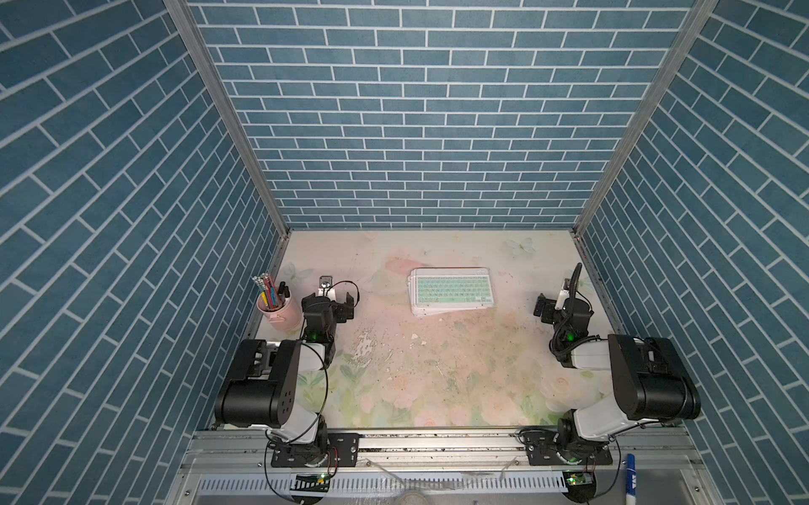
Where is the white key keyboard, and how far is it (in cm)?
(417, 312), 98.6 cm
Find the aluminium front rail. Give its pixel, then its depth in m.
(667, 450), 0.773 m
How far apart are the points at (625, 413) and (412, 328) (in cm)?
59.5
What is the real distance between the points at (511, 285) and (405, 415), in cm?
54.8
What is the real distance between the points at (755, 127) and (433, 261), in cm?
85.6
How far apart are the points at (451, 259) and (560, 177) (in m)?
0.48
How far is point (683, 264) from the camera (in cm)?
78.4
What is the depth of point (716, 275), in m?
0.70
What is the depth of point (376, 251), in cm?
116.5
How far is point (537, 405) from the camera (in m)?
0.83
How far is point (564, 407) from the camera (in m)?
0.82
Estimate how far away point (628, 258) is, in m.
0.99
